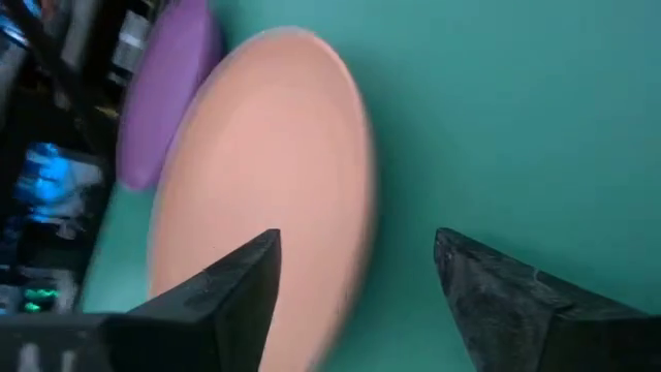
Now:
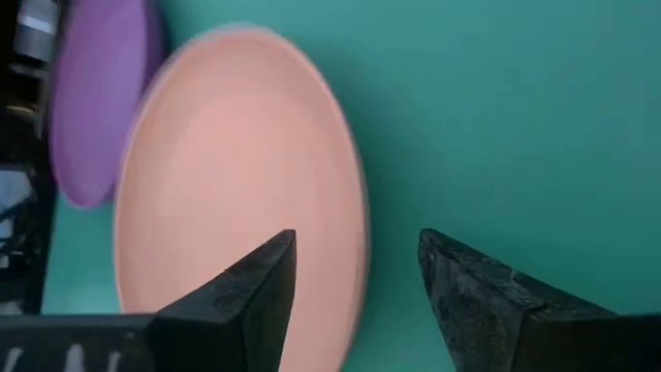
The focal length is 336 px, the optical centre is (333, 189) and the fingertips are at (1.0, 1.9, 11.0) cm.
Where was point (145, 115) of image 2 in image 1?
[193, 108]
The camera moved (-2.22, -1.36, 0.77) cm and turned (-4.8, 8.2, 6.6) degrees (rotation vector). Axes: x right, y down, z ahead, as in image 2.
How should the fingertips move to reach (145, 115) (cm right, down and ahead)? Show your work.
Match in image 1: (193, 108)
Lens distortion: small
Corrected for the turn = (193, 108) rotated by (4.8, -8.2, -6.6) degrees = (117, 91)
Disparity in x = 117 - 145 = -28 px
Pixels from centre = 117 - 333 = -216 px
Depth = (focal length × move right - pixels from centre × move ahead) / disparity = (336 × (-2.22) - (-216) × 0.77) / (-28) = (-745.92 - (-166.32)) / (-28) = -579.6 / (-28) = 20.7 cm
Right of the camera = (x - centre x) × depth / focal length = (145 - 333) × 20.7 / 336 = -11.6 cm
Down from the camera = (y - centre y) × depth / focal length = (115 - 189) × 20.7 / 336 = -4.6 cm
Offset = (right, down, depth) - fingertips = (-11.6, -4.6, 20.7) - (1.0, 1.9, 11.0) = (-12.6, -6.5, 9.7) cm
Between the fingers? no
